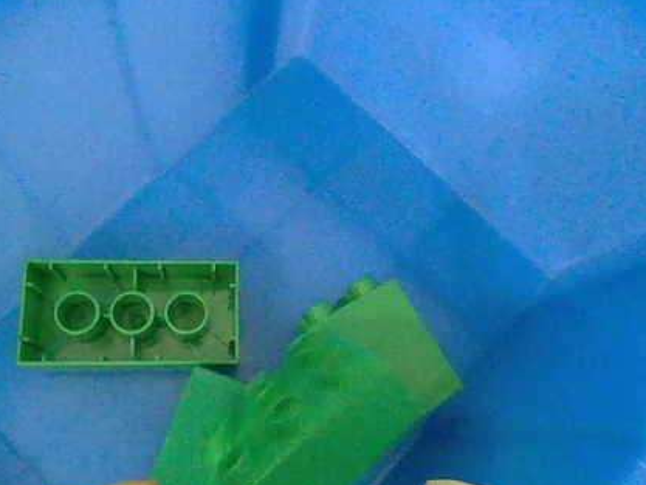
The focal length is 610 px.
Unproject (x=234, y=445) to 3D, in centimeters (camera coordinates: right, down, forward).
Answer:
(-2.1, 4.9, 14.4)

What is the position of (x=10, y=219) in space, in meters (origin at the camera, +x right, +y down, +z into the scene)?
(-0.083, -0.006, 0.157)

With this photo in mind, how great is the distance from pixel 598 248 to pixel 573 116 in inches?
1.89

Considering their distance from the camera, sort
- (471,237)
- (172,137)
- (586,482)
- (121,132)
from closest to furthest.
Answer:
(586,482)
(121,132)
(172,137)
(471,237)

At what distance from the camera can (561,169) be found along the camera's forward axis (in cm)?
18.3

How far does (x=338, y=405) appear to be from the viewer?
13.2cm

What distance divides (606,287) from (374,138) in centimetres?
9.6

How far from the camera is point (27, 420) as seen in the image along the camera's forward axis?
0.182 meters

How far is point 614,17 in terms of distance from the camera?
14.2 centimetres

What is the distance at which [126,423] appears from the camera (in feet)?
0.611

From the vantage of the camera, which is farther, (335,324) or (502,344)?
(502,344)

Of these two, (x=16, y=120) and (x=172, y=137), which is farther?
(x=172, y=137)

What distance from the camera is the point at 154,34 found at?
152mm

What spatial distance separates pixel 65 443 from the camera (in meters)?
0.181

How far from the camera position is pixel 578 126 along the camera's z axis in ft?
0.552

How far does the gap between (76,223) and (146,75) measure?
0.057 meters

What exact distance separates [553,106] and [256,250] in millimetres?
102
